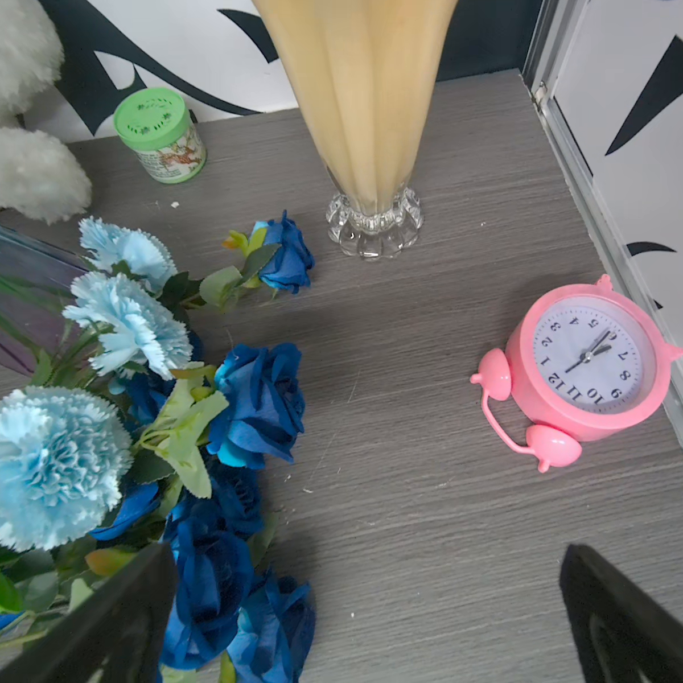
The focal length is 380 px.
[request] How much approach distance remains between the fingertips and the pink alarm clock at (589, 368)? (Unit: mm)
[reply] 181 millimetres
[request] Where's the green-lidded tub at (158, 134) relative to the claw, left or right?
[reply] Left
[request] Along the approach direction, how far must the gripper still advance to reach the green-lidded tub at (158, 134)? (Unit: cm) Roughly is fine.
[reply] 33 centimetres
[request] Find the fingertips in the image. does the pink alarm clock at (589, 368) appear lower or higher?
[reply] Higher
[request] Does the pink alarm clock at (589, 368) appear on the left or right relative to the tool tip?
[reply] Right
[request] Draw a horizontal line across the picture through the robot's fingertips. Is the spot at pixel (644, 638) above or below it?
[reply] Below
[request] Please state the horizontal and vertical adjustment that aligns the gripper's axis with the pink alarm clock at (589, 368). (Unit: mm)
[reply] 148 millimetres right, then 51 millimetres down
